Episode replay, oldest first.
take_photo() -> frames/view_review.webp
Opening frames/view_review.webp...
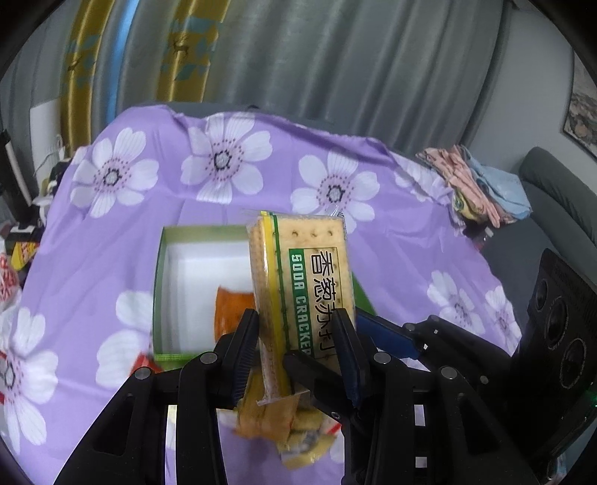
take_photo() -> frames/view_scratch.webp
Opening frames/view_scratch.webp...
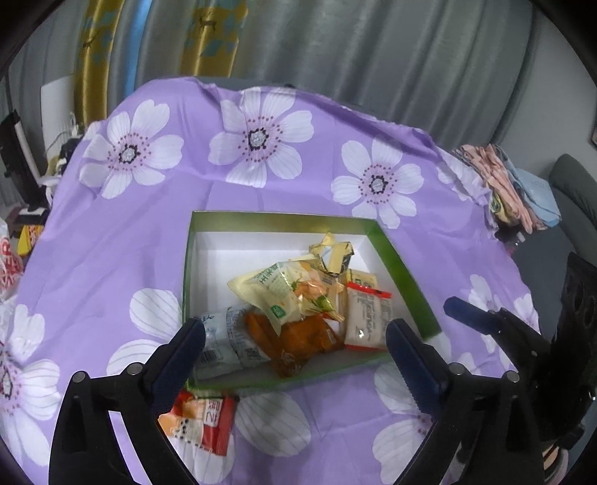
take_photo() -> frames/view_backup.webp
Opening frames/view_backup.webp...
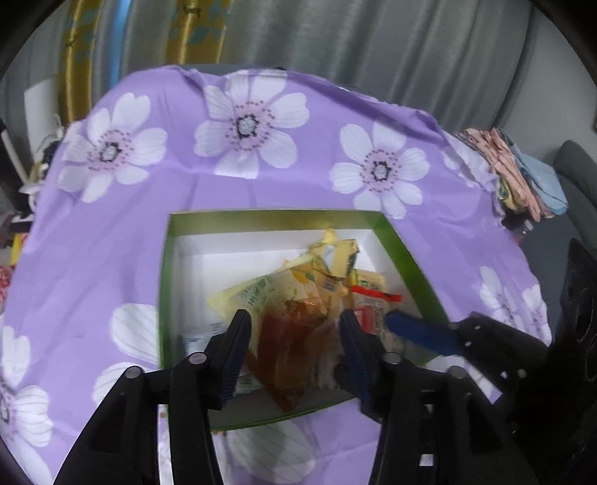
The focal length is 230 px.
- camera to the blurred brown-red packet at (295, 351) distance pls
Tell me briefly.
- Depth: 0.146 m.
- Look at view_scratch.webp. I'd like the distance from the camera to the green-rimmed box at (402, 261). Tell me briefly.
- Roughly 0.287 m.
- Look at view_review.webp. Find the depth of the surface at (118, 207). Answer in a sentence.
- The camera is 0.373 m from the surface at (118, 207).
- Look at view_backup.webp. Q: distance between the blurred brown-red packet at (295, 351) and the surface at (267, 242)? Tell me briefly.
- 0.159 m or so.
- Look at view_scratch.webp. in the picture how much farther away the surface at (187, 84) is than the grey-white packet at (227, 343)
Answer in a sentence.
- The surface at (187, 84) is farther by 0.171 m.
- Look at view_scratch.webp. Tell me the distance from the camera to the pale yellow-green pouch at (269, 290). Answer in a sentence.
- I'd estimate 0.200 m.
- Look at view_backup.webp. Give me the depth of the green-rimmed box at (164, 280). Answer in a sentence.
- That's 0.166 m.
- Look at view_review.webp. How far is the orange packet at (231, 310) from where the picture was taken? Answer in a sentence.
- I'd say 0.261 m.
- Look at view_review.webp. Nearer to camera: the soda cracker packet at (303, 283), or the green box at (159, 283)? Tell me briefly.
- Closer: the soda cracker packet
